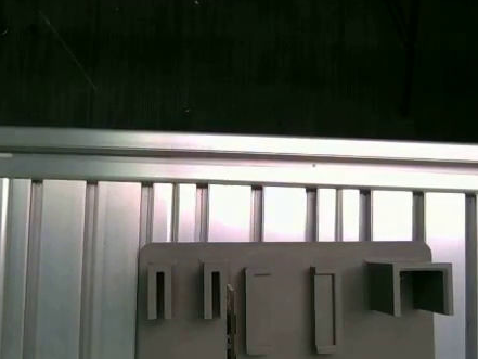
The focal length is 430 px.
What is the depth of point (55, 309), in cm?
30.1
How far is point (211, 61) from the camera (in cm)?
114.5
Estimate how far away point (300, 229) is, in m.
0.309
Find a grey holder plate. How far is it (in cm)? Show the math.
Position in the image: (337, 336)
Opposite edges: (138, 356), (434, 356)
Apparent span = 434 - 138 = 296 px
True span ≈ 20.8 cm
Depth = focal length * true span / apparent span = 430 * 20.8 / 296 = 30.2 cm
